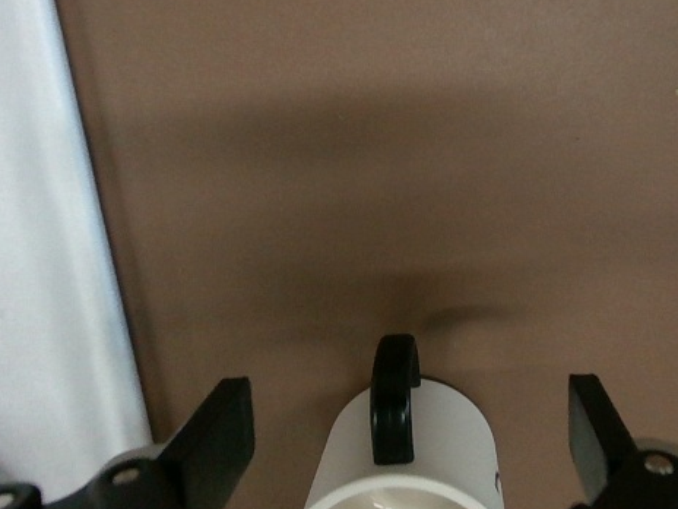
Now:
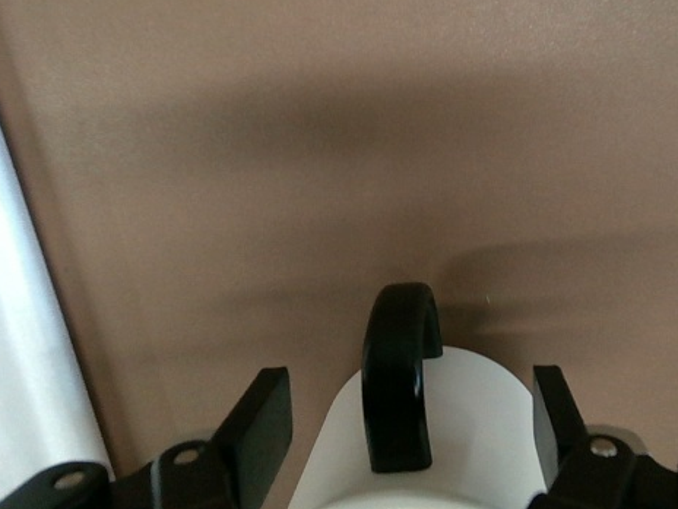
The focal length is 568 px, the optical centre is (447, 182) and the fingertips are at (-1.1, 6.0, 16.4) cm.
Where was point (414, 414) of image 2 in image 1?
[405, 425]
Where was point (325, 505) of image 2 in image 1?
[340, 484]
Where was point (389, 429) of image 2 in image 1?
[388, 434]
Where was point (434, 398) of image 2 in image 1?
[417, 413]
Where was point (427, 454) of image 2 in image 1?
[411, 452]
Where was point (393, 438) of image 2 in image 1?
[390, 440]
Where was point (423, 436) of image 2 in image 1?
[409, 440]
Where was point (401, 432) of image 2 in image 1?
[396, 436]
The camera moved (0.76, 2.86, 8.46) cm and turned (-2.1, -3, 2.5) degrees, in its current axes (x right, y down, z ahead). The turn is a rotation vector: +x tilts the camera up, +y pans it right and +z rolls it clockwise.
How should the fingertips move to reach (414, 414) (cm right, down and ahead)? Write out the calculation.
In image 1: (405, 425)
Lens distortion: small
Corrected for the turn = (405, 425) rotated by (2.1, 3, -2.5) degrees = (445, 401)
Parallax in x = 445 - 414 = 31 px
Pixels from centre = 445 - 447 = -2 px
Depth = (focal length * move right - pixels from centre * move ahead) / parallax = (568 * 0.76 - (-2) * 8.46) / 31 = (431.68 - (-16.92)) / 31 = 448.6 / 31 = 14.5 cm
Right of the camera = (x - centre x) * depth / focal length = (414 - 447) * 14.5 / 568 = -0.8 cm
Down from the camera = (y - centre y) * depth / focal length = (414 - 182) * 14.5 / 568 = 5.9 cm
Offset = (right, down, depth) - fingertips = (-0.8, 5.9, 14.5) - (-1.1, 6.0, 16.4) = (0.3, -0.1, -1.9) cm
If I closed now, would that point be between the fingertips? yes
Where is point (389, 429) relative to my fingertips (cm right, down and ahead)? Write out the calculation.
In image 1: (388, 434)
Lens distortion: small
Corrected for the turn = (388, 434) rotated by (2.1, 3, -2.5) degrees = (429, 410)
Parallax in x = 429 - 389 = 40 px
Pixels from centre = 429 - 447 = -18 px
Depth = (focal length * move right - pixels from centre * move ahead) / parallax = (568 * 0.76 - (-18) * 8.46) / 40 = (431.68 - (-152.28)) / 40 = 583.96 / 40 = 14.6 cm
Right of the camera = (x - centre x) * depth / focal length = (389 - 447) * 14.6 / 568 = -1.5 cm
Down from the camera = (y - centre y) * depth / focal length = (429 - 182) * 14.6 / 568 = 6.3 cm
Offset = (right, down, depth) - fingertips = (-1.5, 6.3, 14.6) - (-1.1, 6.0, 16.4) = (-0.4, 0.3, -1.8) cm
If I closed now, would that point be between the fingertips? yes
